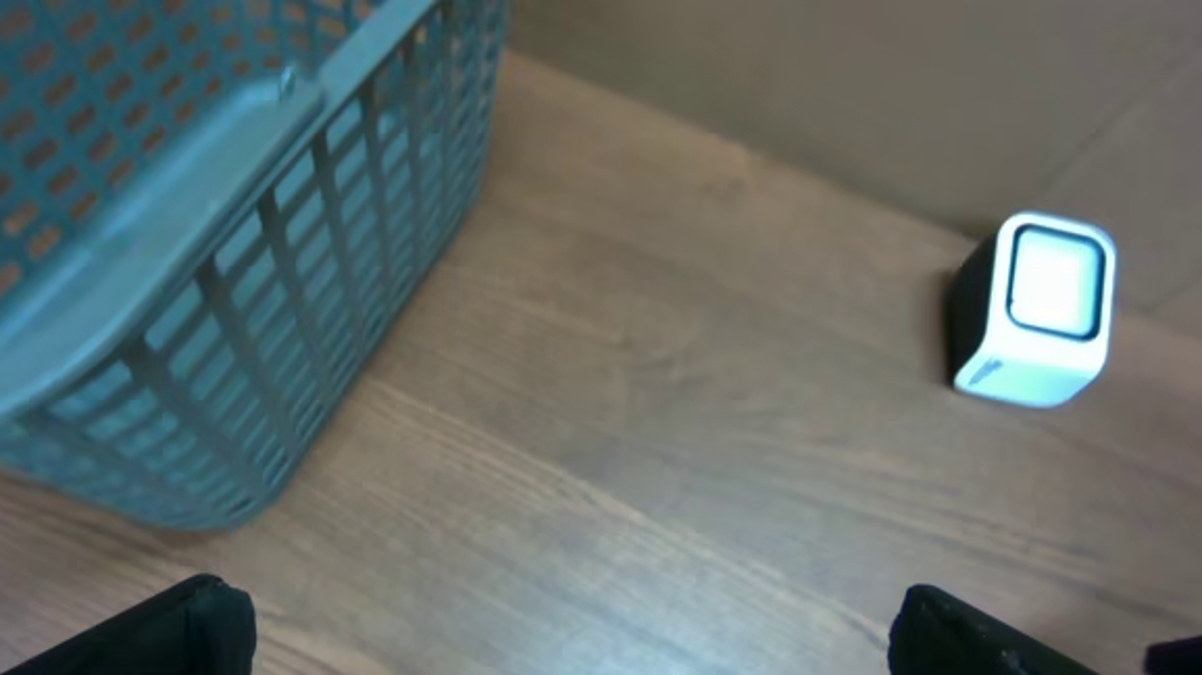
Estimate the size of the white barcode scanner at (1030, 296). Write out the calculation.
True size ~ 14.5 cm
Endpoints: (1017, 402), (1041, 212)
Size in pixels = sqrt((1041 - 1017)**2 + (402 - 212)**2) = 192 px
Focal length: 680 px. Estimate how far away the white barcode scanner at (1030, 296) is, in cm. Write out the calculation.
Depth = focal length * true size / size in pixels = 680 * 14.5 / 192 = 51.4 cm
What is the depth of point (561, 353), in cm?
51.5
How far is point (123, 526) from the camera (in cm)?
42.4
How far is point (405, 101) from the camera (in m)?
0.323
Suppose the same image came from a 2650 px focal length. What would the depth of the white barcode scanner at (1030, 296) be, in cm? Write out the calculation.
Depth = focal length * true size / size in pixels = 2650 * 14.5 / 192 = 200.1 cm
